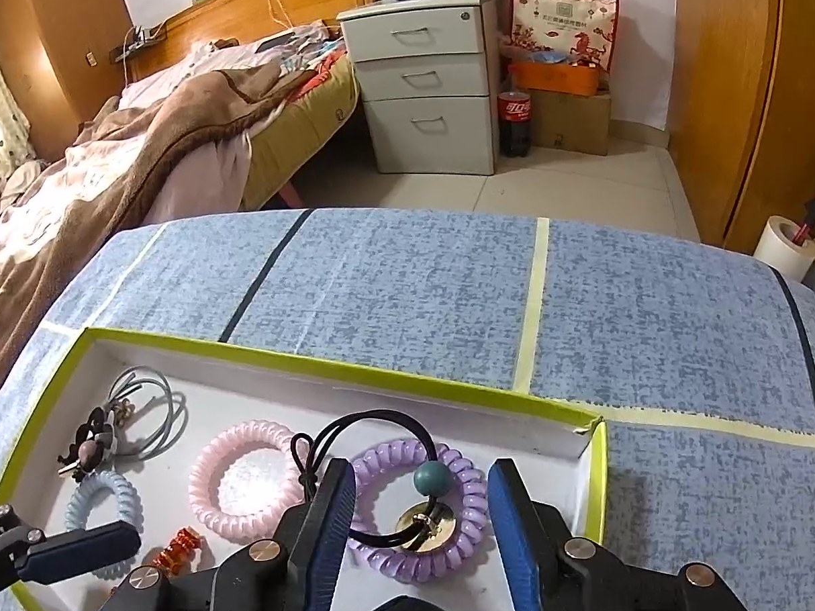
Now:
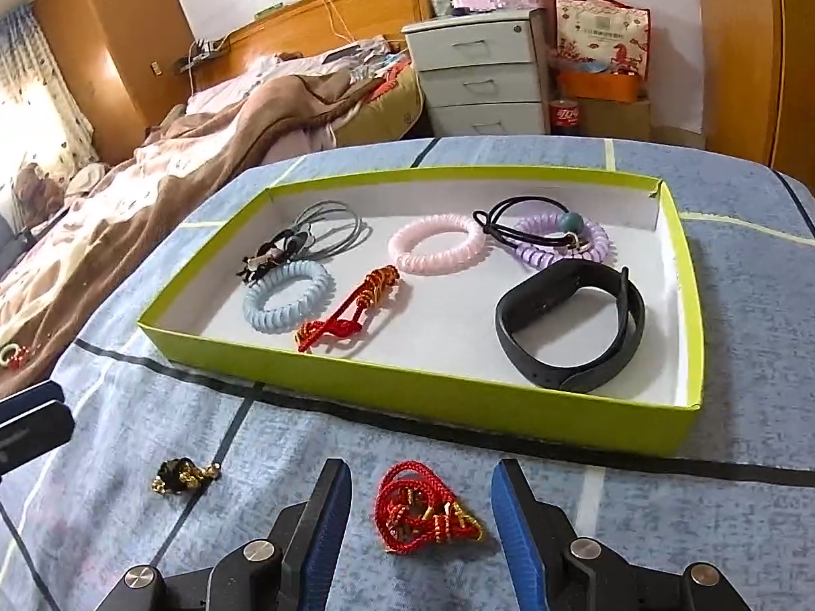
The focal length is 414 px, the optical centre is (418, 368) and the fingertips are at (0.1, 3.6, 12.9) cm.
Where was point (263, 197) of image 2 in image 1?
[87, 336]
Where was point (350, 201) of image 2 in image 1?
[165, 368]
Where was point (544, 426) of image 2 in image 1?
out of view
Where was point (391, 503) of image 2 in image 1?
out of view
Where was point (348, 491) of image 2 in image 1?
out of view
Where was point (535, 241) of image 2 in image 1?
[366, 540]
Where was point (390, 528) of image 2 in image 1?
out of view
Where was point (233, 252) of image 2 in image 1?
[69, 409]
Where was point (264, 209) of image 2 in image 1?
[91, 350]
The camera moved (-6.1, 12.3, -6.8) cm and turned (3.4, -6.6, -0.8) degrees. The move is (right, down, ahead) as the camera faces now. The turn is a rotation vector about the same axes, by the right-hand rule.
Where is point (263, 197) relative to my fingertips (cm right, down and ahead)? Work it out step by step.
Match in image 1: (87, 336)
Lens distortion: too large to triangulate
Depth ≈ 28.1 cm
Right of the camera ≈ -11.8 cm
Down from the camera ≈ -13.1 cm
From the fingertips = (right, down, depth) - fingertips = (-11.8, -13.1, 28.1) - (0.1, 3.6, 12.9) = (-11.9, -16.7, 15.2) cm
Would the fingertips close on that exact spot? no
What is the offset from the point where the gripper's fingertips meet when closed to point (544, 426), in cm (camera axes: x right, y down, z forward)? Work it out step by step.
Match in image 1: out of view, so can't triangulate
Depth ≈ 13.1 cm
Right of the camera ≈ 4.2 cm
Down from the camera ≈ 1.9 cm
From the fingertips = (right, down, depth) - fingertips = (4.2, 1.9, 13.1) - (0.1, 3.6, 12.9) = (4.1, -1.7, 0.2) cm
Would the fingertips close on that exact spot? maybe
